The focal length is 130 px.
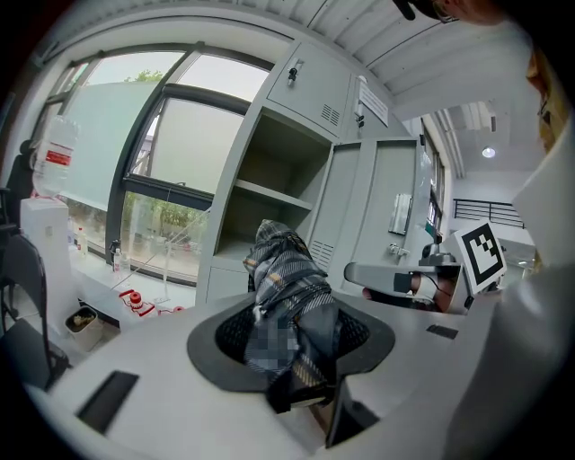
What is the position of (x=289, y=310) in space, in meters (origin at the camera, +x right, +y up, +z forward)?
(0.001, -0.055, 0.084)

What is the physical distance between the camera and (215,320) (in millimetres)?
63

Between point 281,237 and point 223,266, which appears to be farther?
point 223,266

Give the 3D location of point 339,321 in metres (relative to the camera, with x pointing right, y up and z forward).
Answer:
(0.035, -0.064, 0.080)

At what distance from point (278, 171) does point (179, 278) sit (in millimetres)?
1114

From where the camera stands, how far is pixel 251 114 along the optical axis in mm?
291

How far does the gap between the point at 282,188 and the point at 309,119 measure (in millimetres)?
446

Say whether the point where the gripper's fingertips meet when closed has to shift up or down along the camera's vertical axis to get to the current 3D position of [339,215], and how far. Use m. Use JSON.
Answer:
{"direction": "up", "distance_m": 0.090}

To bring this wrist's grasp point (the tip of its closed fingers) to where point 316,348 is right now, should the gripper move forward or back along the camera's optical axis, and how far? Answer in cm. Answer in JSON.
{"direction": "back", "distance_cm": 3.7}

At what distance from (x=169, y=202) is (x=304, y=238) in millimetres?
1018

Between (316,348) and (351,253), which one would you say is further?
(351,253)

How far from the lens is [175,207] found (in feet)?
3.086

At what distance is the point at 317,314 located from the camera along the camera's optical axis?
80 mm

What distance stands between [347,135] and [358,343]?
0.561 meters

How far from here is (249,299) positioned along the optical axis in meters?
0.092

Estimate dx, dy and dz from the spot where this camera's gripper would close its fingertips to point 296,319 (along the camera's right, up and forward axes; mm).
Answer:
(-2, -9, -27)

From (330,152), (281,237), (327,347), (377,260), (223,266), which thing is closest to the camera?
(327,347)

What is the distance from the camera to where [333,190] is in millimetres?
384

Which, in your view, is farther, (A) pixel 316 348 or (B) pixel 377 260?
(B) pixel 377 260

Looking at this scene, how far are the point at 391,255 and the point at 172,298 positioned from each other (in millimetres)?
1128

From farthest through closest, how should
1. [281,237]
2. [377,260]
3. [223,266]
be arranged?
[223,266] → [377,260] → [281,237]

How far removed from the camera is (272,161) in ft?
2.391

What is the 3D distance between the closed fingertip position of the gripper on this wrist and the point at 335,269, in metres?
0.249

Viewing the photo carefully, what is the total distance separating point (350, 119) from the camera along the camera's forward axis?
16.04 inches

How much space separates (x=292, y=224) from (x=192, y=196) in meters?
0.796

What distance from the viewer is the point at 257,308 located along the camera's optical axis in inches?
3.48

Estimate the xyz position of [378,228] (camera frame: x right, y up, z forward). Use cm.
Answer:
(21.2, 0.0, 28.3)
